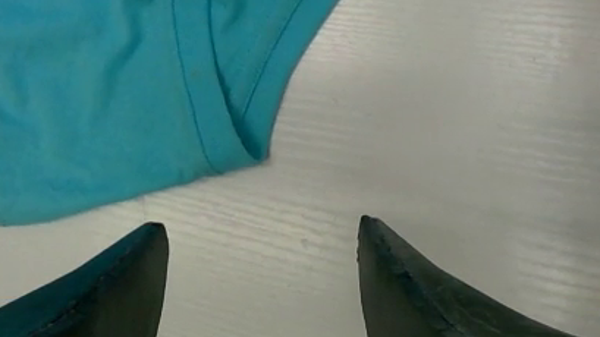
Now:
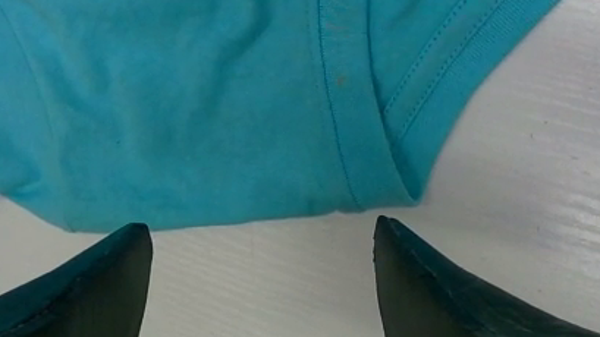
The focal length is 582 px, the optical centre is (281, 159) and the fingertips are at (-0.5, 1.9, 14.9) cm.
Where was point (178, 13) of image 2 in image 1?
[75, 39]
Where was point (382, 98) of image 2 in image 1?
[225, 85]
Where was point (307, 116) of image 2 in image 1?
[173, 105]
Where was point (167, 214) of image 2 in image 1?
[78, 199]
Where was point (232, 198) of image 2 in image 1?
[124, 179]
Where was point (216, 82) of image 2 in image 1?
[107, 88]
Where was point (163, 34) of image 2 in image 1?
[65, 55]
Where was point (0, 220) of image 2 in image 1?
out of view
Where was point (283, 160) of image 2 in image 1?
[159, 142]
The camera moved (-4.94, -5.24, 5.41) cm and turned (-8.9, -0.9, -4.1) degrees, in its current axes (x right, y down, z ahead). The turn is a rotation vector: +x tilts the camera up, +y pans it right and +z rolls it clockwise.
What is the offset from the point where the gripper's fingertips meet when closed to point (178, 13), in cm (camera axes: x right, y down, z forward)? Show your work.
In image 1: (75, 39)
Lens distortion: small
With the camera's turn undone = (75, 39) rotated by (8.9, 0.9, 4.1) degrees = (88, -73)
Disparity in x = 88 - 178 = -90 px
Pixels from centre = 88 - 281 = -193 px
Depth = (focal length * move right - pixels from centre * move ahead) / disparity = (582 * (-4.94) - (-193) * 5.41) / (-90) = (-2875.08 - (-1044.13)) / (-90) = -1830.95 / (-90) = 20.3 cm
Right of the camera = (x - centre x) * depth / focal length = (178 - 281) * 20.3 / 582 = -3.6 cm
Down from the camera = (y - centre y) * depth / focal length = (13 - 159) * 20.3 / 582 = -5.1 cm
Offset = (right, down, depth) - fingertips = (-3.6, -5.1, 20.3) - (-0.5, 1.9, 14.9) = (-3.1, -7.0, 5.4) cm
Would closing now pinch that exact spot? no
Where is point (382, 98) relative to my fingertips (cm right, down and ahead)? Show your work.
In image 1: (225, 85)
Lens distortion: small
With the camera's turn undone = (225, 85) rotated by (8.9, 0.9, 4.1) degrees = (241, -13)
Disparity in x = 241 - 382 = -141 px
Pixels from centre = 241 - 281 = -40 px
Depth = (focal length * move right - pixels from centre * move ahead) / disparity = (582 * (-4.94) - (-40) * 5.41) / (-141) = (-2875.08 - (-216.4)) / (-141) = -2658.68 / (-141) = 18.9 cm
Right of the camera = (x - centre x) * depth / focal length = (382 - 281) * 18.9 / 582 = 3.3 cm
Down from the camera = (y - centre y) * depth / focal length = (98 - 159) * 18.9 / 582 = -2.0 cm
Offset = (right, down, depth) - fingertips = (3.3, -2.0, 18.9) - (-0.5, 1.9, 14.9) = (3.8, -3.9, 4.0) cm
Would closing now pinch that exact spot? no
